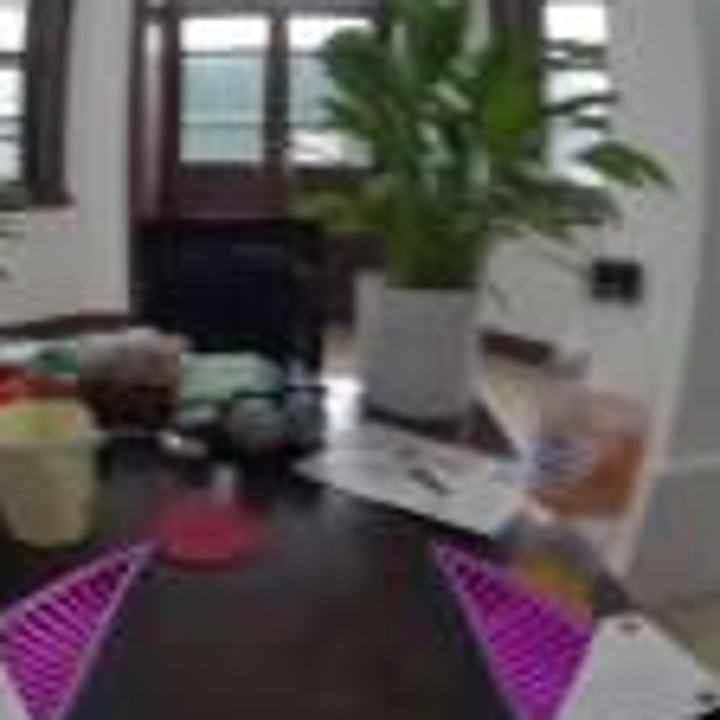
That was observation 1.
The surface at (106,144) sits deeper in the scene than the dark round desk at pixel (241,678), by 2.80 m.
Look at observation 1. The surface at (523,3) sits 2.96 m from the camera.
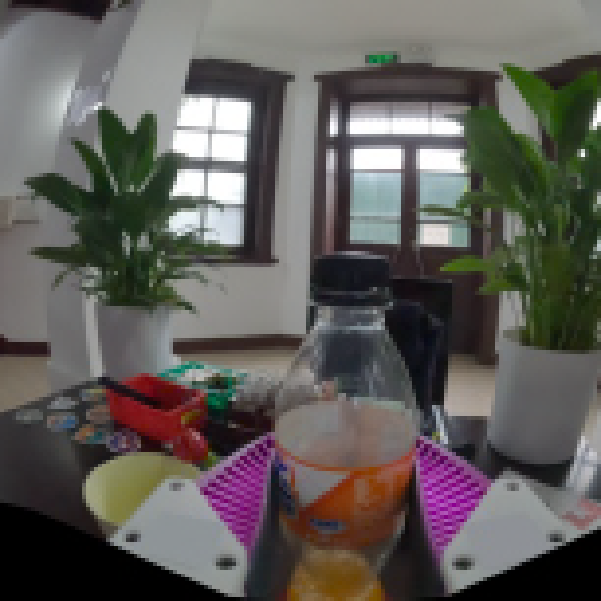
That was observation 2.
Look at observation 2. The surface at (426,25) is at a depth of 2.25 m.
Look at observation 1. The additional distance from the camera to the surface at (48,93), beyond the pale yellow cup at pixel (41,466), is 2.49 m.
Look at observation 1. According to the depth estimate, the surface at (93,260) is 3.33 m from the camera.
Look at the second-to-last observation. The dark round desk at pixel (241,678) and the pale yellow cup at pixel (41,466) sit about 0.20 m from each other.
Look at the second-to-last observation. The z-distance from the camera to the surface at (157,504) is 0.46 m.
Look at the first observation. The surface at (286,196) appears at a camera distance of 3.68 m.
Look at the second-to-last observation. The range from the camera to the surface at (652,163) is 0.56 m.
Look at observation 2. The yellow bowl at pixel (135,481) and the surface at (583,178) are 0.61 m apart.
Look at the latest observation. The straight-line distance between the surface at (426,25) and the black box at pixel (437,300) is 2.99 m.
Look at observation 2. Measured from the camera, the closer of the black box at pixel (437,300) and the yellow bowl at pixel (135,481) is the yellow bowl.
